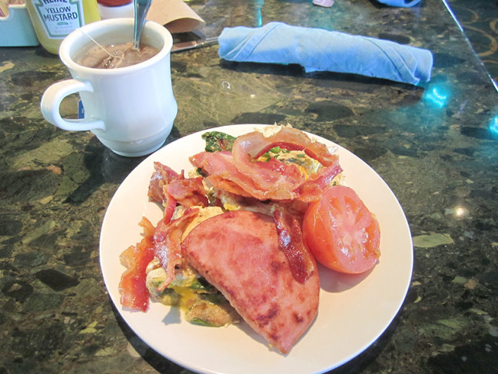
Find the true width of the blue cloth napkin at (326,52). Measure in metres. 0.045 metres
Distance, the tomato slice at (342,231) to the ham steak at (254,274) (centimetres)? 6.7 centimetres
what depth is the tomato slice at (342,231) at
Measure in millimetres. 324 millimetres
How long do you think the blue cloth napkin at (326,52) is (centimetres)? 24.6 centimetres
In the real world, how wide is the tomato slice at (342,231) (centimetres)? 5.9 centimetres
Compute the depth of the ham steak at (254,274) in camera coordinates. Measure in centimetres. 30.5 centimetres
